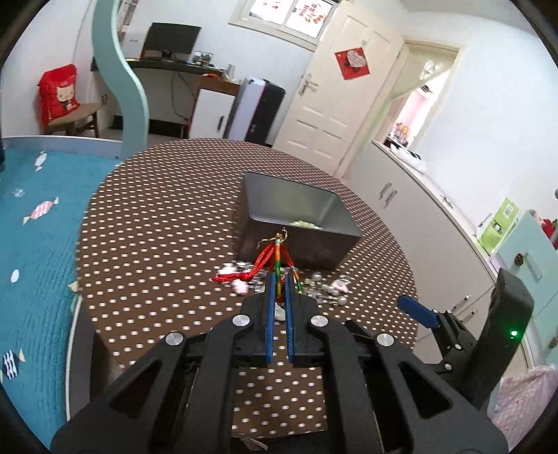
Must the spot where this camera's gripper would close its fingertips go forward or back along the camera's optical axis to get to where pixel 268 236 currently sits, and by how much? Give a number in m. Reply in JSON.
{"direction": "forward", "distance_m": 0.089}

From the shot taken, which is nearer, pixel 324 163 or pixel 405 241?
pixel 405 241

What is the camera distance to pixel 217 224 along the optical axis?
274mm

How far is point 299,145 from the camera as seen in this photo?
225.4cm

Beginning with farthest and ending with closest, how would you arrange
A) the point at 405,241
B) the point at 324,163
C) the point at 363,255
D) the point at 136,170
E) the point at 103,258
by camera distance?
1. the point at 324,163
2. the point at 405,241
3. the point at 363,255
4. the point at 136,170
5. the point at 103,258

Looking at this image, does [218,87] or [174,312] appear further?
[218,87]

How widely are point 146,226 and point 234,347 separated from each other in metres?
0.218

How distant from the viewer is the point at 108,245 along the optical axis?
179 millimetres

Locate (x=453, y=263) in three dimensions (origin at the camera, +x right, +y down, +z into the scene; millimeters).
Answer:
(751, 165, 687)

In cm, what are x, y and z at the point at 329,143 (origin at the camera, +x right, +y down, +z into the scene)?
(57.8, -92.5, 227.7)

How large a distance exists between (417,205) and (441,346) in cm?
98.4

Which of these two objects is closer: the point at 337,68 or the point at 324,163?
the point at 337,68

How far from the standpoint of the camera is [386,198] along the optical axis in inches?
44.63

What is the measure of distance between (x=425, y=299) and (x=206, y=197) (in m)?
1.003

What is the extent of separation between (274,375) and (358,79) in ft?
8.090

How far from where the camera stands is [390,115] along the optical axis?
212.8 centimetres

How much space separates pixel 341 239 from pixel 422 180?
3.527 ft

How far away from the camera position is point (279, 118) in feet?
6.868

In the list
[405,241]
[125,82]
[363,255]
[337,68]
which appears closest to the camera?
[363,255]

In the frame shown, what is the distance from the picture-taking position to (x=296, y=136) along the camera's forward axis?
7.131 feet

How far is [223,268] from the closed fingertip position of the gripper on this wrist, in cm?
10.7

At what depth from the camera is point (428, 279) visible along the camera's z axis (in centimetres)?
79.9

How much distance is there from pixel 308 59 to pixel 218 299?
230.1 centimetres

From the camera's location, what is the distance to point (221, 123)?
1.471m

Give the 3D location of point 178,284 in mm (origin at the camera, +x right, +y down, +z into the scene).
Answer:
(-100, 59, 190)

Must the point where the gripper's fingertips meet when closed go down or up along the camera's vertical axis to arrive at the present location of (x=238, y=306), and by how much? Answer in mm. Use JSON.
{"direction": "down", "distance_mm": 47}

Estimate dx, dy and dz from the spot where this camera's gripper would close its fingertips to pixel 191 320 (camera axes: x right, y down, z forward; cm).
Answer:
(-7.9, 5.2, 3.9)
